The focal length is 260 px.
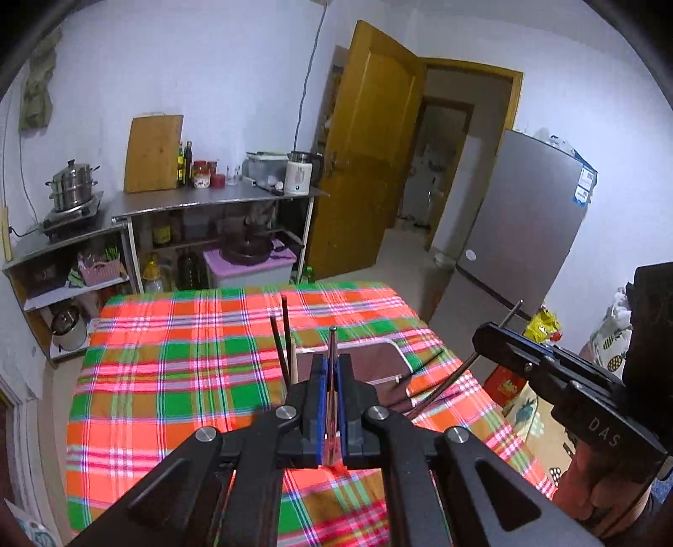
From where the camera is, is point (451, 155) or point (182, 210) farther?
point (451, 155)

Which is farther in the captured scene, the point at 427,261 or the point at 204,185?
the point at 427,261

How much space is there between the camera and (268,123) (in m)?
1.38

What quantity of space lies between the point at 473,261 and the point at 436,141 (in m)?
2.81

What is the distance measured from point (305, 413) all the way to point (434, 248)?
3.34 meters

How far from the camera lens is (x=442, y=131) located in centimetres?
281.2

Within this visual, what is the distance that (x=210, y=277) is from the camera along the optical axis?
136.9 centimetres

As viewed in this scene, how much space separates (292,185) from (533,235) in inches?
48.84

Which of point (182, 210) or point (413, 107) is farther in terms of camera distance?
point (413, 107)

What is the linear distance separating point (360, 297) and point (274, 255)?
1001mm

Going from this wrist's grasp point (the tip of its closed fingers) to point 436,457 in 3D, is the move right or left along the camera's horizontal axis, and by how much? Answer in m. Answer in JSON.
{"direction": "right", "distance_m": 0.032}

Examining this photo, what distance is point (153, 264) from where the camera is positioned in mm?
1264

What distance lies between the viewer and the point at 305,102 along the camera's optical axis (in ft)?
4.65

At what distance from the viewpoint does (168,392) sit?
12.47 inches

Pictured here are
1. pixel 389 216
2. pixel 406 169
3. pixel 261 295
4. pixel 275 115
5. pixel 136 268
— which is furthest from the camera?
pixel 406 169

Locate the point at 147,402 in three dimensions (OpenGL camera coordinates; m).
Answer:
(-0.281, -0.162, -0.289)

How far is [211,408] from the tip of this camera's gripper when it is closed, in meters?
0.29

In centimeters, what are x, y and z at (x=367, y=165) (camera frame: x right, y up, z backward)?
(24.4, 92.1, -167.7)

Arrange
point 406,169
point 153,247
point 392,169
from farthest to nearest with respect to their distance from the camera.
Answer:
point 406,169
point 392,169
point 153,247

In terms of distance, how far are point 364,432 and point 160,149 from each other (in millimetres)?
1580

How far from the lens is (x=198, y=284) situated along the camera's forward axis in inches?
62.01

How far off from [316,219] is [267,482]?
1.68 meters

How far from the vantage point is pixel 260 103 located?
1257mm

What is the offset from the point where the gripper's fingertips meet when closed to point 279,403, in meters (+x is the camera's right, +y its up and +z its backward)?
(-0.081, -0.129, -0.228)

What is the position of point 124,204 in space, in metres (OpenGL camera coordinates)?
(-0.997, 0.430, -0.874)

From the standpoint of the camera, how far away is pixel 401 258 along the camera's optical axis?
2.72 m

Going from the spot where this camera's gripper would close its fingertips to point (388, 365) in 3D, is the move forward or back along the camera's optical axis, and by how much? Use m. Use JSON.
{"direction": "forward", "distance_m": 0.197}
